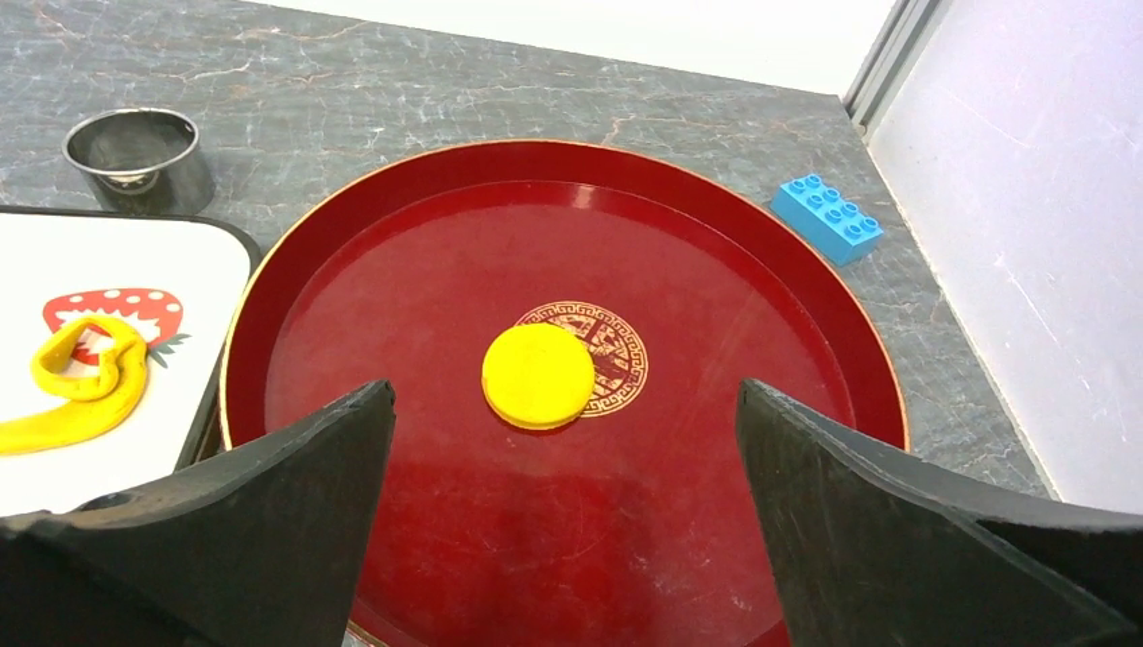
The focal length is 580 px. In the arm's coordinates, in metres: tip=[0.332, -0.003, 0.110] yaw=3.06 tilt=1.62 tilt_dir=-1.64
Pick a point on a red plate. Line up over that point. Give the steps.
Red plate: at (569, 538)
Where the gripper would land: (526, 544)
Offset right in the image ≈ 0.017 m
Offset up in the image ≈ 0.003 m
Image right, in the arm's axes = (cos(yaw), sin(yaw)) = (cos(3.06), sin(3.06)) = (-0.997, 0.082)
Image up, in the arm's axes = (-sin(yaw), cos(yaw)) = (-0.082, -0.997)
Move = offset right × image right + offset up × image up = 0.017 × (-0.997, 0.082) + 0.003 × (-0.082, -0.997) = (-0.017, -0.002) m
Goal = tip + move = (0.332, -0.003) + (-0.017, -0.002) = (0.315, -0.005) m
Distance to move = √((-0.017)² + (-0.002)²) = 0.017 m
Already lined up (within 0.02 m)? 0.017 < 0.02, so yes
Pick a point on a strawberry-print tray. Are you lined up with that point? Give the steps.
Strawberry-print tray: at (148, 270)
Where the gripper would land: (526, 544)
Offset right in the image ≈ -0.191 m
Offset up in the image ≈ 0.120 m
Image right, in the arm's axes = (cos(yaw), sin(yaw)) = (cos(3.06), sin(3.06)) = (-0.997, 0.082)
Image up, in the arm's axes = (-sin(yaw), cos(yaw)) = (-0.082, -0.997)
Move = offset right × image right + offset up × image up = -0.191 × (-0.997, 0.082) + 0.120 × (-0.082, -0.997) = (0.181, -0.135) m
Goal = tip + move = (0.332, -0.003) + (0.181, -0.135) = (0.513, -0.138) m
Distance to move = √(0.181² + (-0.135)²) = 0.226 m
Lined up (within 0.02 m)? 0.226 ≥ 0.02, so no
